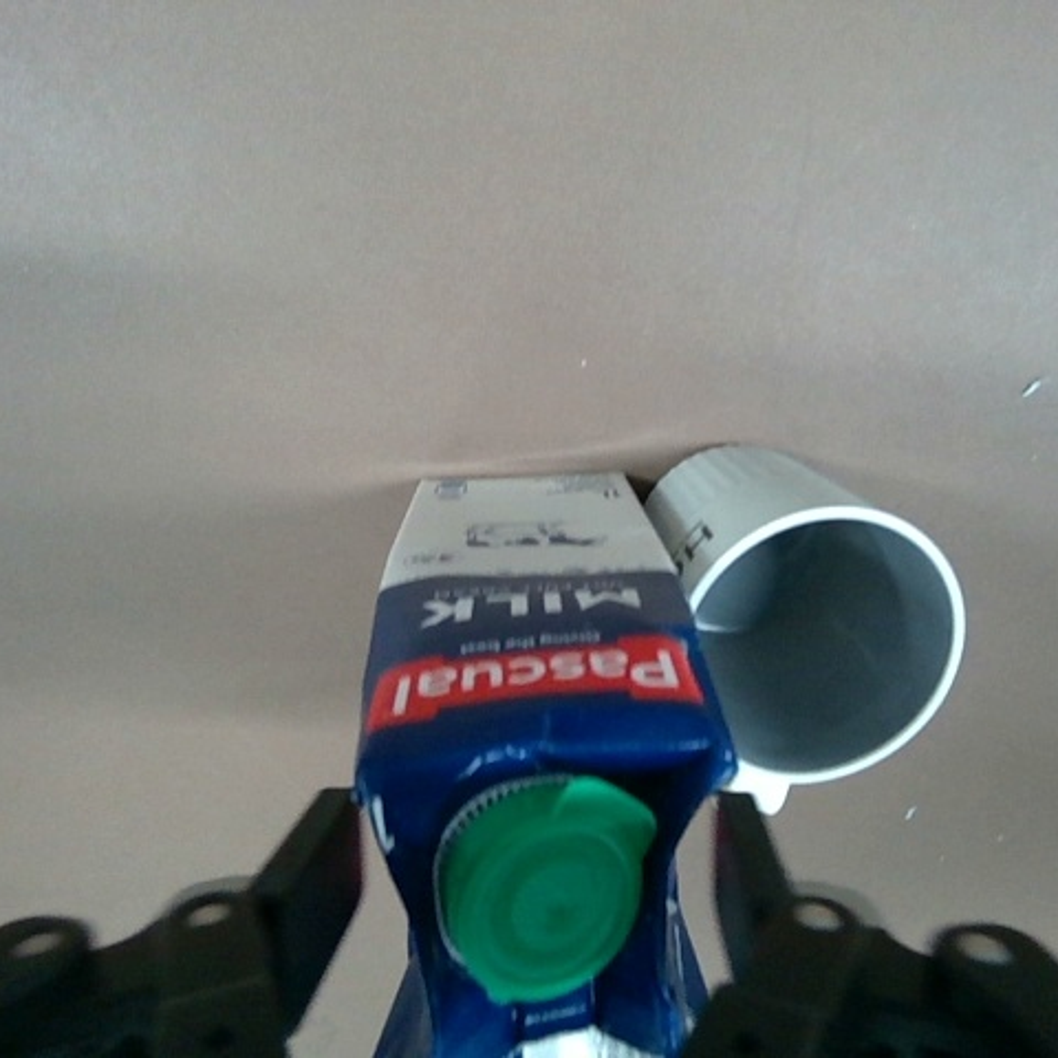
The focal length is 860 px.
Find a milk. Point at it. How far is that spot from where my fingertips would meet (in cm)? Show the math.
Where the fingertips would meet: pixel (535, 861), depth ≈ 16.4 cm
Milk: pixel (530, 642), depth ≈ 16.6 cm
Forward = object depth − fingertip depth = 16.6 − 16.4 = 0.2 cm
Right of the fingertips ≈ -0.1 cm
Down from the fingertips ≈ -4.2 cm
Total distance = √(forward² + right² + down²) = √(0.2² + (-0.1)² + (-4.2)²) = 4.2 cm
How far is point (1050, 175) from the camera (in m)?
0.288
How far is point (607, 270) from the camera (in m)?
0.285
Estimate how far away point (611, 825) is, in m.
0.136
